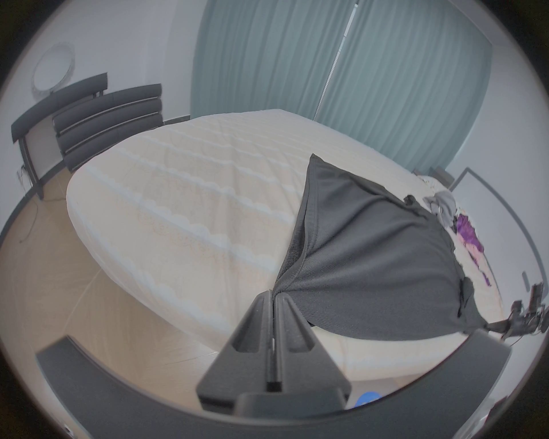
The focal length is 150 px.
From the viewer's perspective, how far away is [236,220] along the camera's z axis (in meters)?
0.182

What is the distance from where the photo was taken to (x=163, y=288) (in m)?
0.113

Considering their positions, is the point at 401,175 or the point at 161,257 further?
the point at 401,175

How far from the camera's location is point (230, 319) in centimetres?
11.2

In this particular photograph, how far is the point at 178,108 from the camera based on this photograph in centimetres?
140.2

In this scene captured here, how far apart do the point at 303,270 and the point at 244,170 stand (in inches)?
7.87

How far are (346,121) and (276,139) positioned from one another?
129.6cm

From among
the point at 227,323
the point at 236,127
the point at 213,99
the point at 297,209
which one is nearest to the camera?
the point at 227,323

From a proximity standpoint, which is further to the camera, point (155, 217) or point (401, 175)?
point (401, 175)

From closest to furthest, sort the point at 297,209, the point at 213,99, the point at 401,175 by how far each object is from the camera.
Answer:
1. the point at 297,209
2. the point at 401,175
3. the point at 213,99

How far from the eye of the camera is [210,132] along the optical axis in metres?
0.362

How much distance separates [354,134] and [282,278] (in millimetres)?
1688

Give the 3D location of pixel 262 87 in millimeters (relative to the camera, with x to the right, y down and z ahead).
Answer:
(-128, -1404, 1250)

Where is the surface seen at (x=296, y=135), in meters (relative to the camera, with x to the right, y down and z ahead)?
(0.087, -0.328, 0.531)

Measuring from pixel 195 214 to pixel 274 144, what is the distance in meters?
0.316

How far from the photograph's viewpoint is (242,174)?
0.251 meters

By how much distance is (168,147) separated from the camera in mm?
262

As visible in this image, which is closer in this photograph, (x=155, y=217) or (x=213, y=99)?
(x=155, y=217)

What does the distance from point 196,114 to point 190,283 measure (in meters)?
2.365

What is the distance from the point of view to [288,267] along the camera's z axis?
0.147m

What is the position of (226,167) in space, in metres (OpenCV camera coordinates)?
(-0.086, -0.094, 0.254)

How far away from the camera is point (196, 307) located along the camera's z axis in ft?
0.368

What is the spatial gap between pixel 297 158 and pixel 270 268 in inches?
11.96
